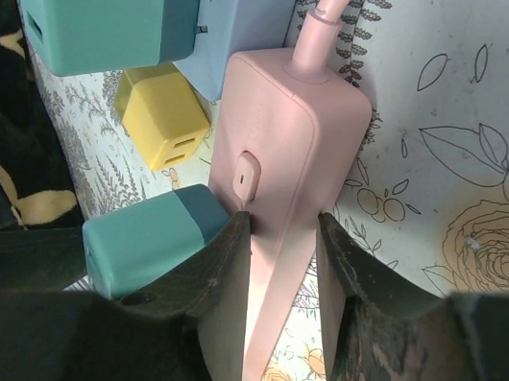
Which border of the frame, left or right, lies furthest from the yellow plug @ (165, 124)? Format: JSON
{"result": "right"}

Is the pixel column number of the yellow plug @ (165, 124) higher than that of the image's centre column? Format: JSON
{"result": "no"}

From the camera's view, which side of the gripper is the lighter teal plug @ (143, 237) on, right or left? Format: JSON
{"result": "left"}

